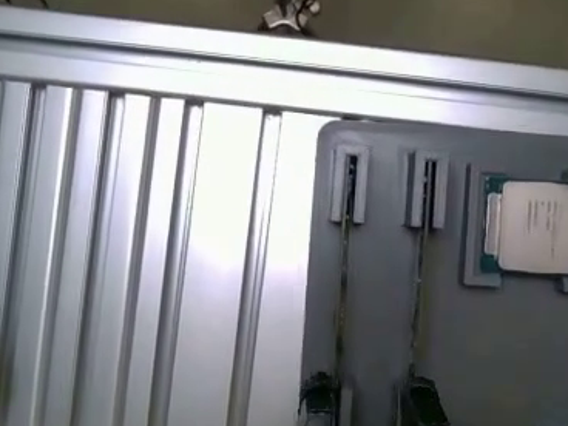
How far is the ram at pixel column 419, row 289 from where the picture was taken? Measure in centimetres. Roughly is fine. Roughly 29 cm
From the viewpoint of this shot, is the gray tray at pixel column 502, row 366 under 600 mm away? Yes
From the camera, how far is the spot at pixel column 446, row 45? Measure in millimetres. Roughly 1106 mm
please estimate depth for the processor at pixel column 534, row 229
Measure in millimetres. Roughly 275 mm
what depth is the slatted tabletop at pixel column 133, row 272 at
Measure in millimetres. Roughly 307 mm
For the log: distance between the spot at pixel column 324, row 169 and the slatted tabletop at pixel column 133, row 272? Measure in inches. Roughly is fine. Roughly 4 in
